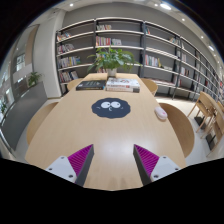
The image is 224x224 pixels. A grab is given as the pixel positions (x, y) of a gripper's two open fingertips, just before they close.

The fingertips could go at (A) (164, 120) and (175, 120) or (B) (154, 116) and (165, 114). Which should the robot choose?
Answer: B

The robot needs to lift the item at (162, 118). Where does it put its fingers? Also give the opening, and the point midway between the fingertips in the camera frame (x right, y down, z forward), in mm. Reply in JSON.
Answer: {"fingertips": [[156, 118], [167, 118]], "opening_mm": 79, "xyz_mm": [262, 34, 404]}

